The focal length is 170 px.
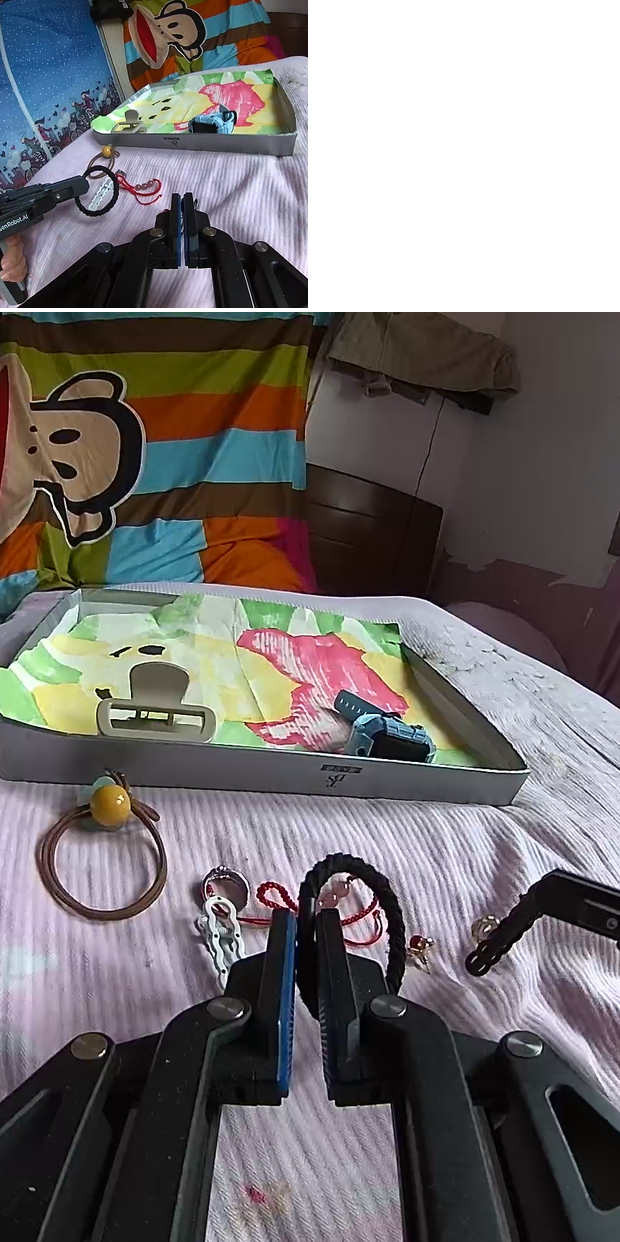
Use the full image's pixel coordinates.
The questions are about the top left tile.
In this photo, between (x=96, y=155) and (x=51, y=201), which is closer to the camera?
(x=51, y=201)

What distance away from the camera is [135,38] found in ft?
4.069

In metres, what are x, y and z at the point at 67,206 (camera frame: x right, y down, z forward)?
(-0.129, 0.074, 0.215)

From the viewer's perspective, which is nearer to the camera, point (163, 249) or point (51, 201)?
point (163, 249)

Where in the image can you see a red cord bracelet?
[146,186]

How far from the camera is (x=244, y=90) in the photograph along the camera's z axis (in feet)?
1.007

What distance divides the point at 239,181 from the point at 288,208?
6.1 cm

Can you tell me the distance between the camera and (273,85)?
273 mm

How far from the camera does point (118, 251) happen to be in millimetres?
71

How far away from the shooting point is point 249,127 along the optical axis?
0.744 ft

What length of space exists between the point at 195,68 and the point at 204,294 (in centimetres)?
133.9

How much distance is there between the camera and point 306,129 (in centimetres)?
16.0

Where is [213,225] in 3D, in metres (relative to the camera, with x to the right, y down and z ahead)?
(0.052, 0.065, 0.136)

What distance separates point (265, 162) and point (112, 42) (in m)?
1.488

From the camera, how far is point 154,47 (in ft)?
3.963

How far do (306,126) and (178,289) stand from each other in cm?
25.5

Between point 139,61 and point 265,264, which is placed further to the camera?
point 139,61

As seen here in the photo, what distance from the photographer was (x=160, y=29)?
1.159m
